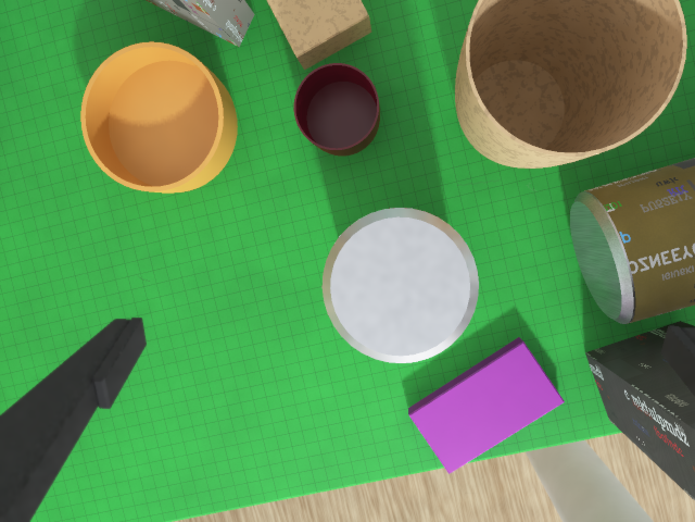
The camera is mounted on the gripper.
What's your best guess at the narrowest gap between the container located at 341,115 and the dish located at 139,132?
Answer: 4.1 centimetres
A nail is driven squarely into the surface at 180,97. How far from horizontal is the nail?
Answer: 90°
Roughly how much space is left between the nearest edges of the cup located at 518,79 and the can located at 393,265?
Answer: 4.0 centimetres
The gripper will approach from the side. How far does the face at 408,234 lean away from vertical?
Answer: 90°
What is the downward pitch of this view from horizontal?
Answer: 84°
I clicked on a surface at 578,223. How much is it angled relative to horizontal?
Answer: 90°
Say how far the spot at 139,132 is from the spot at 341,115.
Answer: 12.6 centimetres
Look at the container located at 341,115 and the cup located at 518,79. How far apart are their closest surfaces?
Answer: 4.1 centimetres
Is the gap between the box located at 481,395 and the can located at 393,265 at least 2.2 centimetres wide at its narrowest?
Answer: yes
